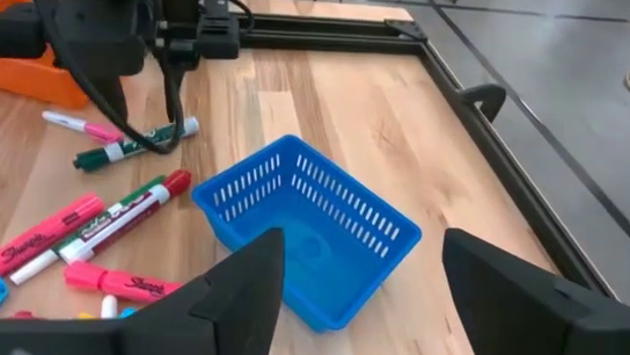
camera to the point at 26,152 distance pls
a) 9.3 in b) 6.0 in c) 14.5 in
c
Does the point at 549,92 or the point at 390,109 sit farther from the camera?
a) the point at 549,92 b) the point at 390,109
a
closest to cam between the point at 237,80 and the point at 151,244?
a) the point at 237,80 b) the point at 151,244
b
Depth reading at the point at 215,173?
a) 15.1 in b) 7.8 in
a
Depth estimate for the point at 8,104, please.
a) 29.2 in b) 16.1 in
b
